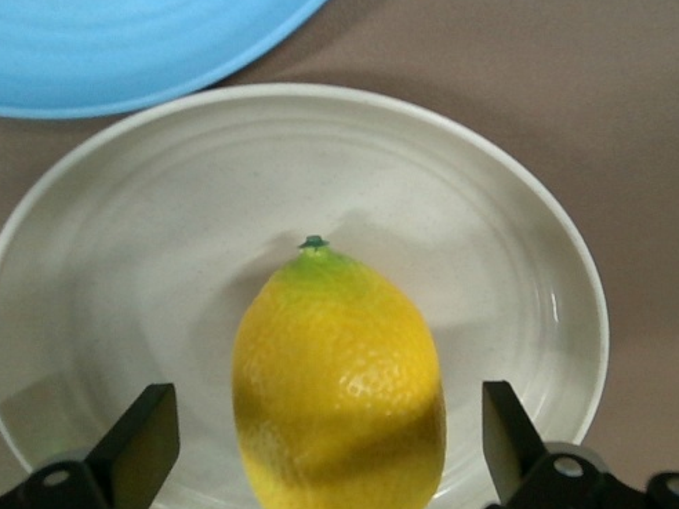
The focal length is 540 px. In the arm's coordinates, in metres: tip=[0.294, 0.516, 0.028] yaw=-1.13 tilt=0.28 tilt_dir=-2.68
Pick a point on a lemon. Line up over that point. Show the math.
Lemon: pixel (337, 396)
Spot straight below the gripper: (331, 390)
Offset right in the picture ≈ 0.004 m
Offset up in the picture ≈ 0.025 m
Picture right, in the arm's axes = (cos(yaw), sin(yaw)) = (cos(-1.13), sin(-1.13)) = (0.427, -0.904)
Picture up, in the arm's axes = (-sin(yaw), cos(yaw)) = (0.904, 0.427)
Move = offset right × picture right + offset up × picture up = 0.004 × (0.427, -0.904) + 0.025 × (0.904, 0.427) = (0.024, 0.007) m
Target = tip + move = (0.294, 0.516) + (0.024, 0.007) = (0.318, 0.523) m
Distance to move = √(0.024² + 0.007²) = 0.025 m
Already lined up (within 0.02 m)? 0.025 ≥ 0.02, so no
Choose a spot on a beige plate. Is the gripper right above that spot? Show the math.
Beige plate: pixel (101, 236)
Spot straight below the gripper: (331, 390)
Offset right in the picture ≈ -0.068 m
Offset up in the picture ≈ 0.046 m
Picture right, in the arm's axes = (cos(yaw), sin(yaw)) = (cos(-1.13), sin(-1.13)) = (0.427, -0.904)
Picture up, in the arm's axes = (-sin(yaw), cos(yaw)) = (0.904, 0.427)
Move = offset right × picture right + offset up × picture up = -0.068 × (0.427, -0.904) + 0.046 × (0.904, 0.427) = (0.013, 0.081) m
Target = tip + move = (0.294, 0.516) + (0.013, 0.081) = (0.307, 0.597) m
Distance to move = √(0.013² + 0.081²) = 0.082 m
Lined up (within 0.02 m)? 0.082 ≥ 0.02, so no
